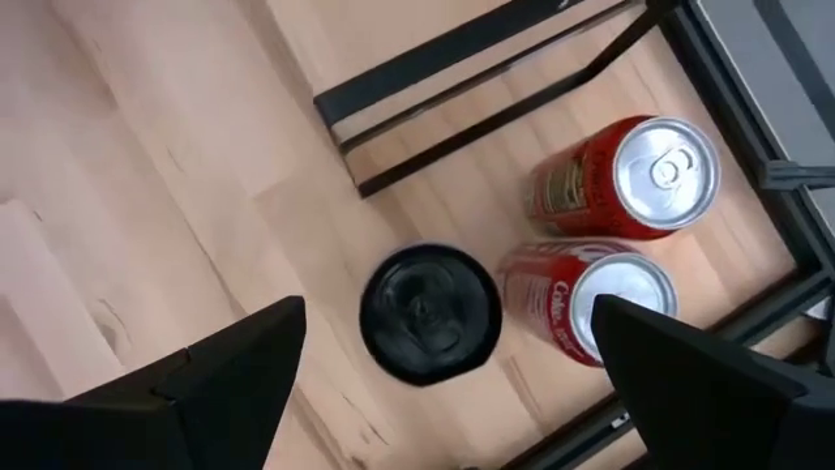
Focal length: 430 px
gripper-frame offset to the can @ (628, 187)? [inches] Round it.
Right 4 inches, up 0 inches, forward 4 inches
